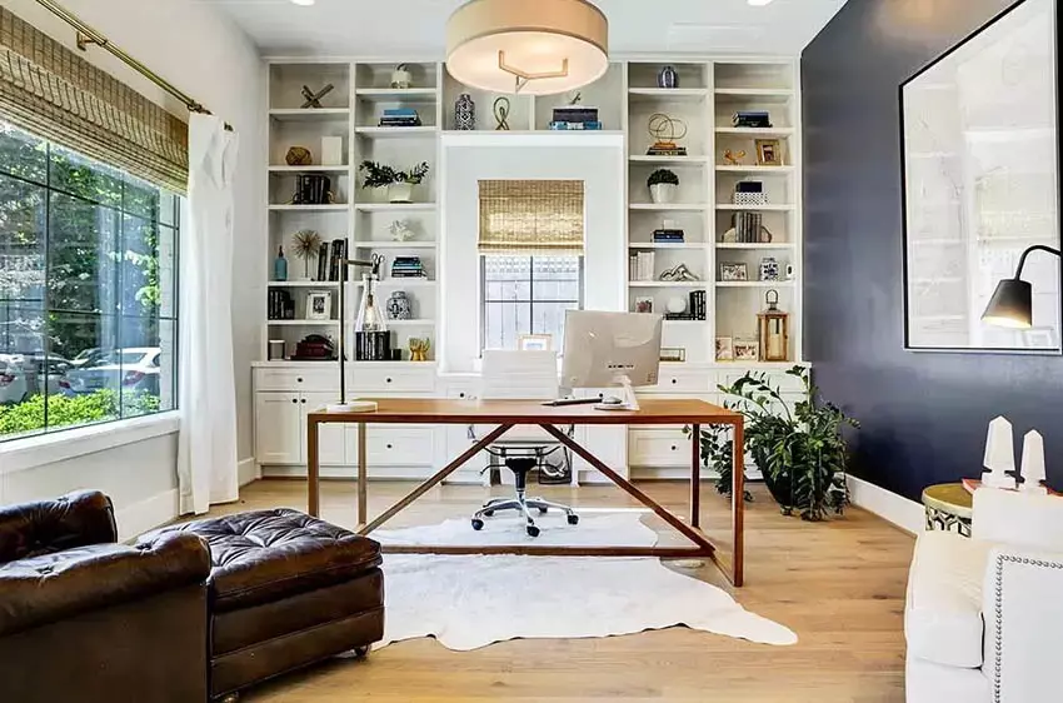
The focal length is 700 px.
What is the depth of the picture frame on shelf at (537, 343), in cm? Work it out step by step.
Endpoints: (518, 342), (552, 342)
True size ≈ 25.7 cm
Apparent size = 552 - 518 = 34 px
Distance from the camera = focal length · true size / apparent size = 700 · 25.7 / 34 = 529.1 cm
